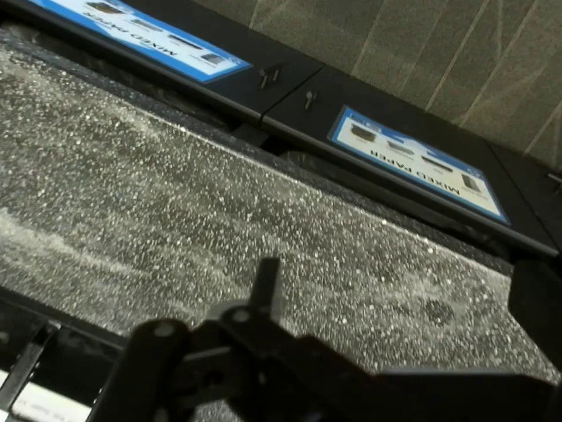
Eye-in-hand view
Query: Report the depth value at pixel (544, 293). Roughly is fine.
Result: 13 centimeters
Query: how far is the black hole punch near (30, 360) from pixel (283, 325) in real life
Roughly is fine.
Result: 31 centimeters
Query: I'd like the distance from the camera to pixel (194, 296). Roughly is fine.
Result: 52 centimeters
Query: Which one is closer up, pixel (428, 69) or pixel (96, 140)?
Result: pixel (96, 140)
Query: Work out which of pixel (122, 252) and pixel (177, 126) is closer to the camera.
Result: pixel (177, 126)
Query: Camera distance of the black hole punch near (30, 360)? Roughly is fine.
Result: 54 centimeters
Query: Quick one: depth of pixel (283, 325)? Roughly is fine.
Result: 51 centimeters
